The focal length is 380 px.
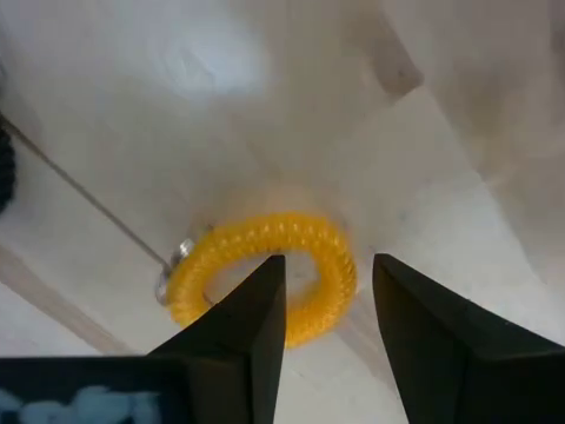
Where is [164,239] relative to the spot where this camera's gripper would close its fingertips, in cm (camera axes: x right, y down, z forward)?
(-5.0, -1.0, 0.3)

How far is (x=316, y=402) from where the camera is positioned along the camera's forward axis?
14.4 centimetres

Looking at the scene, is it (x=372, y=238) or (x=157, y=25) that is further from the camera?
(x=372, y=238)

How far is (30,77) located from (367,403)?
14.8 centimetres

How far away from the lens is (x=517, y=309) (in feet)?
0.392

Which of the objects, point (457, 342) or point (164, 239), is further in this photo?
point (164, 239)

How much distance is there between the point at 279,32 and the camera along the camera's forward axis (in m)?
0.085

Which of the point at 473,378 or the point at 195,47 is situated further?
the point at 195,47

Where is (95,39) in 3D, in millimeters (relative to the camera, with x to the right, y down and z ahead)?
(-42, -39, 87)

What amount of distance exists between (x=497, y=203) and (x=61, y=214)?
0.395ft

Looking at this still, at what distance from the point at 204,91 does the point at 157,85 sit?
1.1 centimetres

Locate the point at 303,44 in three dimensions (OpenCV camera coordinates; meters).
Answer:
(0.005, -0.038, 0.085)

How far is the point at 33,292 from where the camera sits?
0.122 metres

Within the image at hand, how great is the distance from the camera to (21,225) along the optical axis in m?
0.111

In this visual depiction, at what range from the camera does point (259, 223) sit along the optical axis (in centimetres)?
10.6

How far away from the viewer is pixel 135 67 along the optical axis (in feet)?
0.293

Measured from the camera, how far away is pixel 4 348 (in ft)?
0.440

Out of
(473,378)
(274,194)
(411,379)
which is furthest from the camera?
(274,194)

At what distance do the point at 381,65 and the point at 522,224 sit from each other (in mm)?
61

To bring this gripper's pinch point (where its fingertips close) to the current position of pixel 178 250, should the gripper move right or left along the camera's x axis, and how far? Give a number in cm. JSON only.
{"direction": "left", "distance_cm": 4.6}

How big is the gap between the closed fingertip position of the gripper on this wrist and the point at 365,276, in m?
0.012

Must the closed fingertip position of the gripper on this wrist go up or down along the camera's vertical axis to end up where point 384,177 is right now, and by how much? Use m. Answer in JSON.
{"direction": "up", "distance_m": 0.027}

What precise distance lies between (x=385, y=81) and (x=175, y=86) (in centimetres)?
4.9

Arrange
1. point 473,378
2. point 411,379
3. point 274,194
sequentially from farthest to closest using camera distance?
point 274,194
point 411,379
point 473,378

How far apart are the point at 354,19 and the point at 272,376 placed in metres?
0.079

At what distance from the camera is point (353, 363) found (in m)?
0.133

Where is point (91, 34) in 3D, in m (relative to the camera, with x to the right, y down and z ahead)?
(-0.042, -0.039, 0.086)
